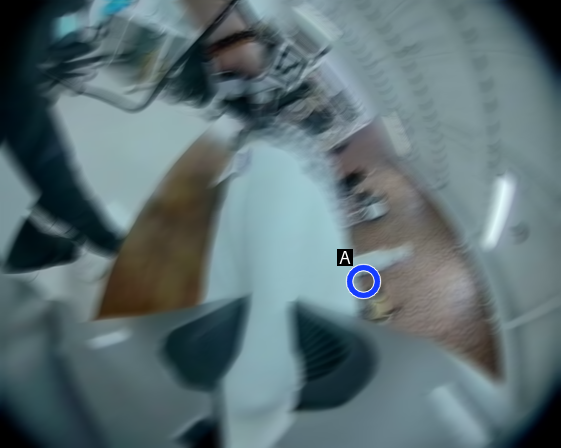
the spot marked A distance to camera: 275 centimetres.
